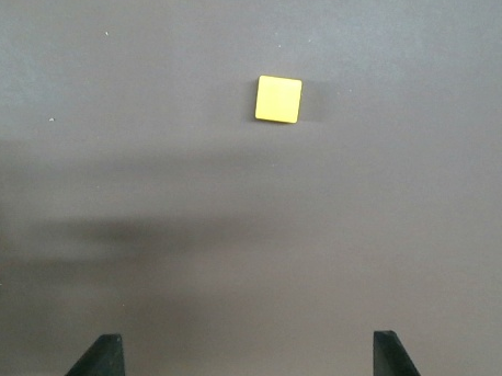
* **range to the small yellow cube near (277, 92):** 20.1 inches
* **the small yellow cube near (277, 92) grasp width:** 2.0 inches
